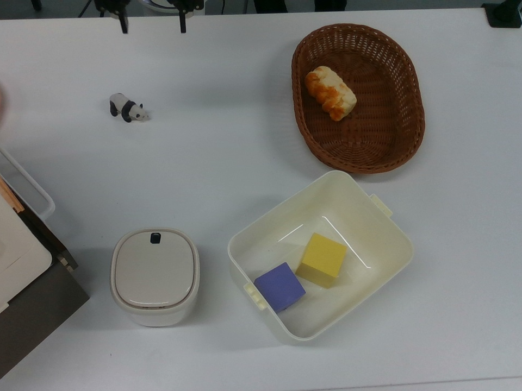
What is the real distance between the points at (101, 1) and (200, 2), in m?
0.13
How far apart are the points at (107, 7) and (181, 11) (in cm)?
9.8
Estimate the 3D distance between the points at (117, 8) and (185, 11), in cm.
8.9
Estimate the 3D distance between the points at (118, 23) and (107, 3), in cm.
3.8
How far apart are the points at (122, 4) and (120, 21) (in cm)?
3.8
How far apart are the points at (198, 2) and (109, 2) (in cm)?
11.9
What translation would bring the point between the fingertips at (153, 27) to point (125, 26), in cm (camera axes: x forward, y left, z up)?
-1.4, 3.8, -0.3
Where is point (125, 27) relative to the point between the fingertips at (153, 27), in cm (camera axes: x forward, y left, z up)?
-1.4, 3.8, -0.4
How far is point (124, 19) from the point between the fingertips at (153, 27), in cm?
4.3
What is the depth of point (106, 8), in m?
0.65
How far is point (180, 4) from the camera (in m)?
0.63
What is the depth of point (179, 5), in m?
0.64
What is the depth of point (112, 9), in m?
0.64
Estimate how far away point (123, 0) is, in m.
0.62
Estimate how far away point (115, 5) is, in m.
0.64
